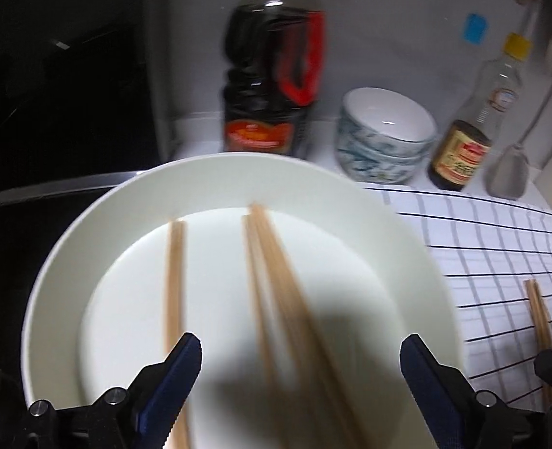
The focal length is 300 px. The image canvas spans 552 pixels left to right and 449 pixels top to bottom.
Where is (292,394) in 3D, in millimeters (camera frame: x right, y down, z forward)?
(10, 114, 176)

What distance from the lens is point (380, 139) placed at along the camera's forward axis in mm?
290

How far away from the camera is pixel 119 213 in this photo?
0.722ft

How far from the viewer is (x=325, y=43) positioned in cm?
31.4

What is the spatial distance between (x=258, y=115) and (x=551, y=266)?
1.571 feet

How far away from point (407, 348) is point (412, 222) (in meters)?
0.25

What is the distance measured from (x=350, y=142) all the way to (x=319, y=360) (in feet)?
0.77

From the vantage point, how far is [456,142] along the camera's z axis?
13.13 inches

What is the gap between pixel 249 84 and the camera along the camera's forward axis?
26.0 centimetres

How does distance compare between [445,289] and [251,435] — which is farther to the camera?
[445,289]

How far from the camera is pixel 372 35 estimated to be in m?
0.30

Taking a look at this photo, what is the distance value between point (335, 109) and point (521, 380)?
0.41 metres

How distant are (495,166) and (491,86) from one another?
16.8 cm

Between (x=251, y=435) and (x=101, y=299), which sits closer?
(x=251, y=435)

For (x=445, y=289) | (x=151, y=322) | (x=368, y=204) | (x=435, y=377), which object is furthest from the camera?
(x=368, y=204)

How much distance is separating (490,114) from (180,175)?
1.213 ft

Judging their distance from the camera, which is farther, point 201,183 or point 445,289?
point 201,183

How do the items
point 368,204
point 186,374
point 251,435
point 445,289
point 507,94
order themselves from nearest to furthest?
point 186,374, point 251,435, point 445,289, point 368,204, point 507,94

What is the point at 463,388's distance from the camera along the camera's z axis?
6.6cm

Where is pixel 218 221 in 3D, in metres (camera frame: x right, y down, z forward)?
(-0.053, -0.003, 0.268)

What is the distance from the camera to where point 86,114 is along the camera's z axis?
26.4 cm

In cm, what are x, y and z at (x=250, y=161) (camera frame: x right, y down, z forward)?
(-2.3, -5.5, 25.1)

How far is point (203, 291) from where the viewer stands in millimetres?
223
